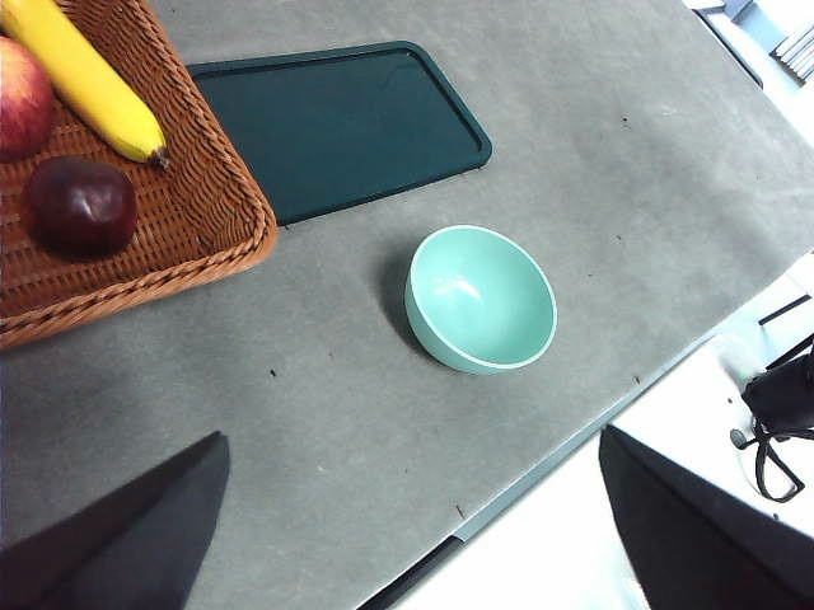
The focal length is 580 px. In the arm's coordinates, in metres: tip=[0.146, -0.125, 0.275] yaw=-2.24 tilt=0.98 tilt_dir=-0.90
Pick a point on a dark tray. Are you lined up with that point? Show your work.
Dark tray: pixel (335, 125)
Going straight down, the gripper lands at: (266, 598)
Offset right in the image ≈ 0.004 m
Offset up in the image ≈ 0.380 m
Image right, in the arm's axes = (cos(yaw), sin(yaw)) = (cos(-2.24), sin(-2.24)) = (-0.620, -0.784)
Image up, in the arm's axes = (-sin(yaw), cos(yaw)) = (0.784, -0.620)
Move = offset right * image right + offset up * image up = 0.004 * (-0.620, -0.784) + 0.380 * (0.784, -0.620) = (0.295, -0.239) m
Goal = tip + move = (0.146, -0.125) + (0.295, -0.239) = (0.441, -0.364) m
Length of the move = sqrt(0.295^2 + (-0.239)^2) = 0.380 m
Lined up (within 0.02 m)? 0.380 >= 0.02, so no
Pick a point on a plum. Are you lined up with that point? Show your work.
Plum: pixel (78, 205)
Going straight down, the gripper lands at: (266, 598)
Offset right in the image ≈ -0.138 m
Offset up in the image ≈ 0.181 m
Image right, in the arm's axes = (cos(yaw), sin(yaw)) = (cos(-2.24), sin(-2.24)) = (-0.620, -0.784)
Image up, in the arm's axes = (-sin(yaw), cos(yaw)) = (0.784, -0.620)
Move = offset right * image right + offset up * image up = -0.138 * (-0.620, -0.784) + 0.181 * (0.784, -0.620) = (0.227, -0.004) m
Goal = tip + move = (0.146, -0.125) + (0.227, -0.004) = (0.373, -0.129) m
Length of the move = sqrt(0.227^2 + (-0.004)^2) = 0.227 m
Lined up (within 0.02 m)? 0.227 >= 0.02, so no
